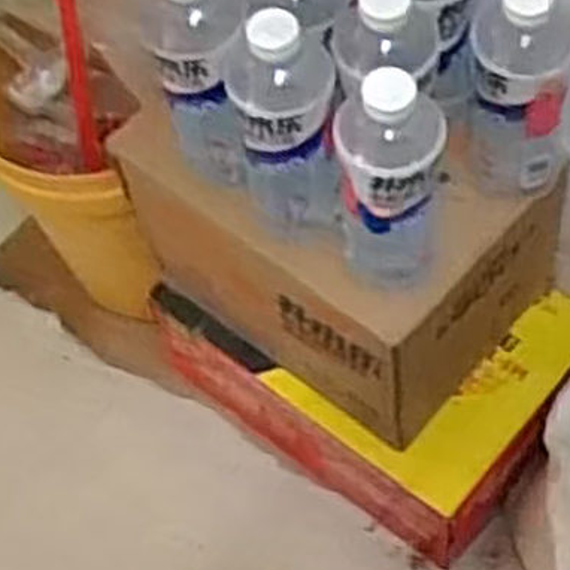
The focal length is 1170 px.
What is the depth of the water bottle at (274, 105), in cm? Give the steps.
Edges: (280, 8), (283, 229)
Actual size ≈ 18.3 cm
Size in pixels = √((283 - 280)² + (229 - 8)²) = 221 px
Depth = focal length × actual size / size in pixels = 1170 × 18.3 / 221 = 96.9 cm
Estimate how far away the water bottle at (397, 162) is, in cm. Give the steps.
Edges: (390, 67), (390, 284)
Actual size ≈ 17.9 cm
Size in pixels = 284 - 67 = 217 px
Depth = focal length × actual size / size in pixels = 1170 × 17.9 / 217 = 96.5 cm
